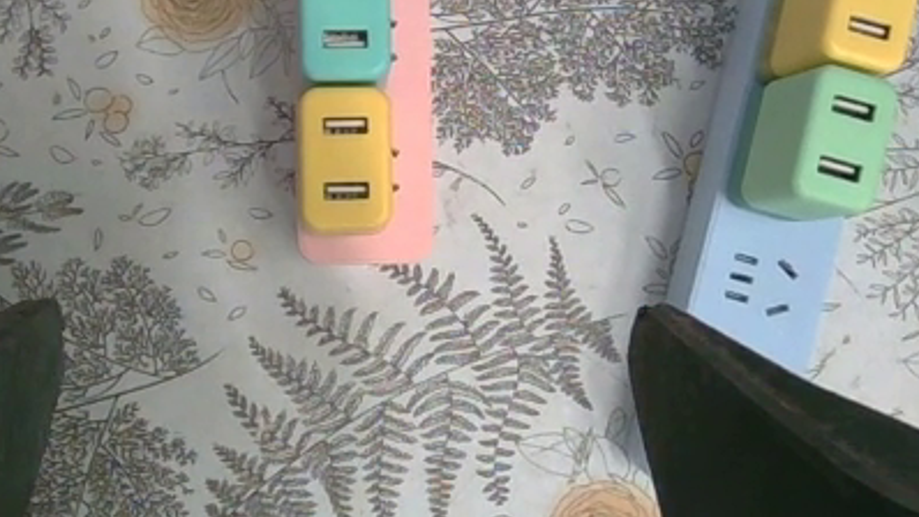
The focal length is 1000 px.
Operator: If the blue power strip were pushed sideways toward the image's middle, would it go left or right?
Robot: left
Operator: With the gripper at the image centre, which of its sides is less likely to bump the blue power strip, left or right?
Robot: left
